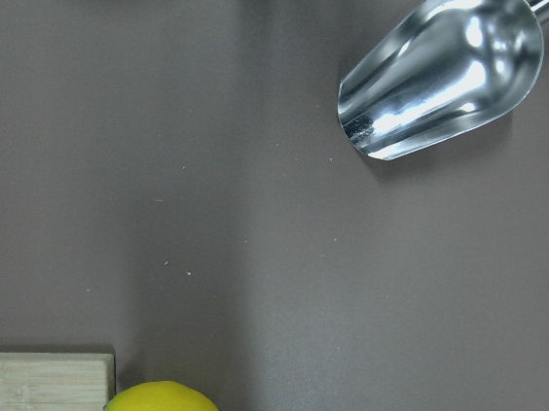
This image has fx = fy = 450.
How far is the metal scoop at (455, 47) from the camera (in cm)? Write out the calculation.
Actual span ≈ 9.9 cm
Endpoints: (418, 7), (513, 109)
Span in the image = √((513 - 418)² + (109 - 7)²) = 139 px
Depth = focal length · actual span / span in the image = 450 · 9.9 / 139 = 32.1 cm
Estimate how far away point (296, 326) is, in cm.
35.6
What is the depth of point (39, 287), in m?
0.35
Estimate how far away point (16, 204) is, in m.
0.35
